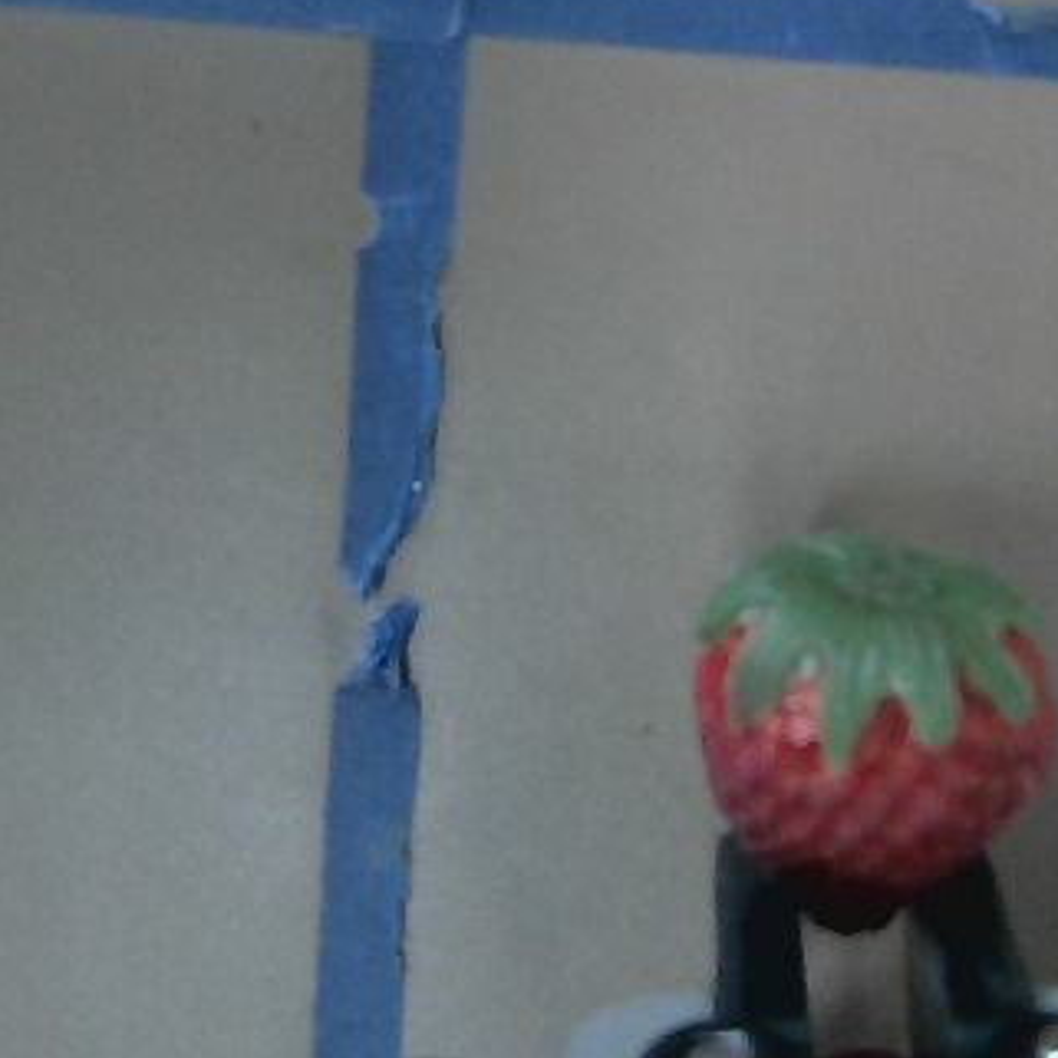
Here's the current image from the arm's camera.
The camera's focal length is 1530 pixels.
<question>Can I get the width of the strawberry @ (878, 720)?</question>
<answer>The strawberry @ (878, 720) is approximately 3.2 centimeters in width.</answer>
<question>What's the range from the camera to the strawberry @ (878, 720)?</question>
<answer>Along the camera's viewing axis, the strawberry @ (878, 720) is 12.7 centimeters out.</answer>
